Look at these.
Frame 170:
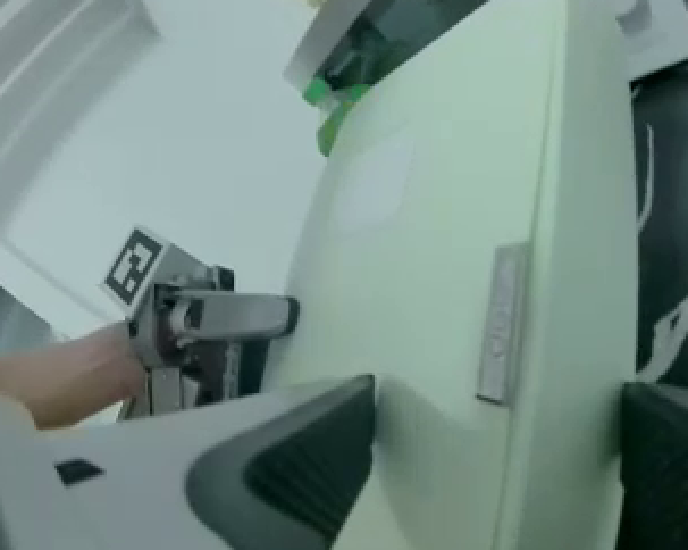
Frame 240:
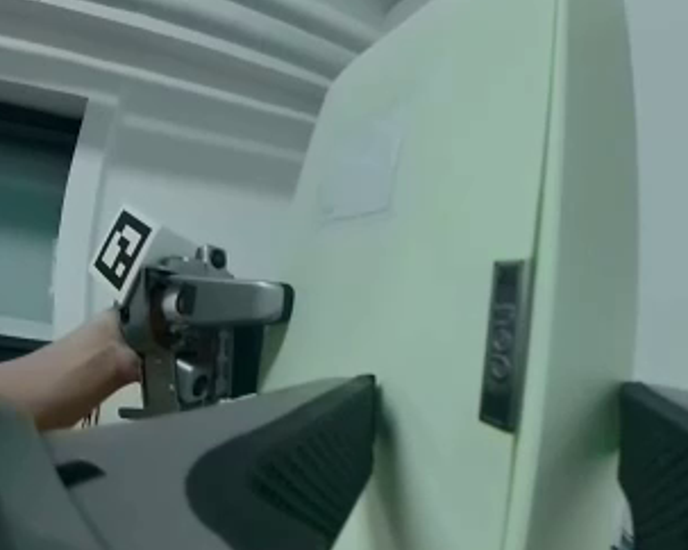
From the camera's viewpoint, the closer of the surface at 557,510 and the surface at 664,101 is the surface at 557,510.
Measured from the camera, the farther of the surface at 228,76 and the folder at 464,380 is the surface at 228,76.
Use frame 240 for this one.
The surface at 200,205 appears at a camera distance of one hundred thirty-four centimetres.
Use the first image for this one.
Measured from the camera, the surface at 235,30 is eighty-eight centimetres away.
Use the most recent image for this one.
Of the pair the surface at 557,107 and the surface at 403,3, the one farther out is the surface at 403,3.
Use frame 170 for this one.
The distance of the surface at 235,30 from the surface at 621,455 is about one hundred fifteen centimetres.
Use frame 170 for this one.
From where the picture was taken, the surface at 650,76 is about nineteen centimetres away.
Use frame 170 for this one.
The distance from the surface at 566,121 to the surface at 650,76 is twenty-eight centimetres.
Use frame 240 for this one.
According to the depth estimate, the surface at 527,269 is seven centimetres from the camera.
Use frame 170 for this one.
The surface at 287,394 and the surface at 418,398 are three centimetres apart.
